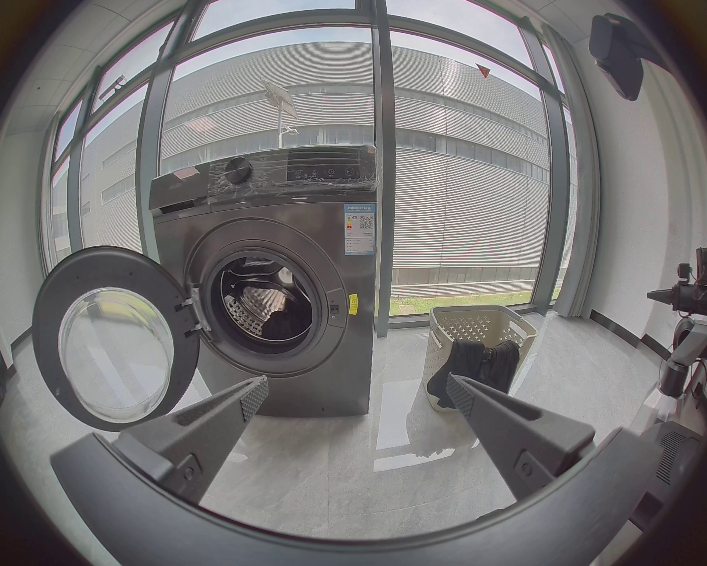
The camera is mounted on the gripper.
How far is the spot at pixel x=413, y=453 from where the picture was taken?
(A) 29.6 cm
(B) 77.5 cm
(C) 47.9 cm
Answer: C
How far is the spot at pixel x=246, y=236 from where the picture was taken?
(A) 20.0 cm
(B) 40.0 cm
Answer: B
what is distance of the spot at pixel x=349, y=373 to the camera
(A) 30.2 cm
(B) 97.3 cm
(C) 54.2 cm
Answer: C
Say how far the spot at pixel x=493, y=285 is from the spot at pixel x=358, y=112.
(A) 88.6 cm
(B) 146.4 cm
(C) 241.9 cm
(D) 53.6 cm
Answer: B
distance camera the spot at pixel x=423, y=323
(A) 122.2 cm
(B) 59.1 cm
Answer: A
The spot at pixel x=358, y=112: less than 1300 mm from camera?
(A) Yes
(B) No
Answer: A
